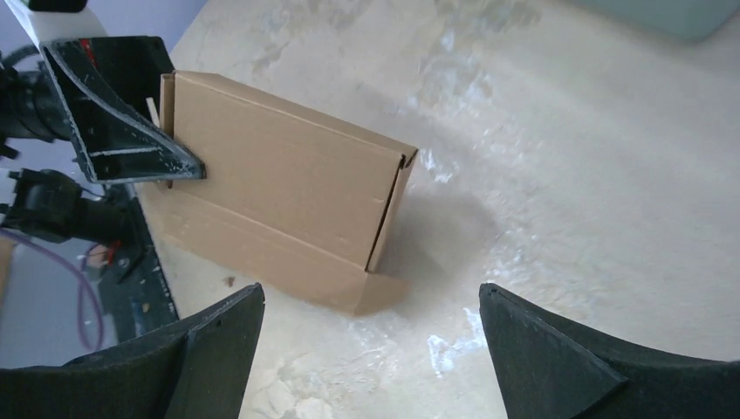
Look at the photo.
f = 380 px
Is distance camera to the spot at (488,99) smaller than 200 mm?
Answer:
No
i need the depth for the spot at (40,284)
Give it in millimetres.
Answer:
712 mm
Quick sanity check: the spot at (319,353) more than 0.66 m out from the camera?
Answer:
No
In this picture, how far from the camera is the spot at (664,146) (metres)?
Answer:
0.266 m
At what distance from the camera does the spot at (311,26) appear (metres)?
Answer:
0.518 m
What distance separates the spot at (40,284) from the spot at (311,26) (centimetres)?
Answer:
70.1 cm
